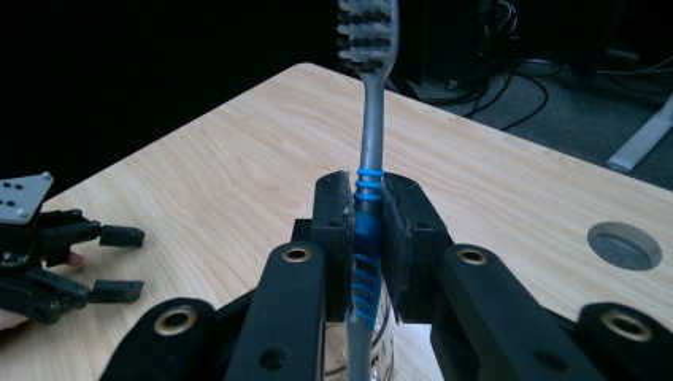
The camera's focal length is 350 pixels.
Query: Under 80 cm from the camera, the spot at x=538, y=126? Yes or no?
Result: No
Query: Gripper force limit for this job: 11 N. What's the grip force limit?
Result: 11 N
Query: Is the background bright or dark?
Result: The background beyond the table is mostly dark.
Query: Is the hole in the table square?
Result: No, the hole in the table is round.
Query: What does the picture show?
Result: A black gripper holds a gray and blue toothbrush above a light wood-grain table, with another gripper at the left.
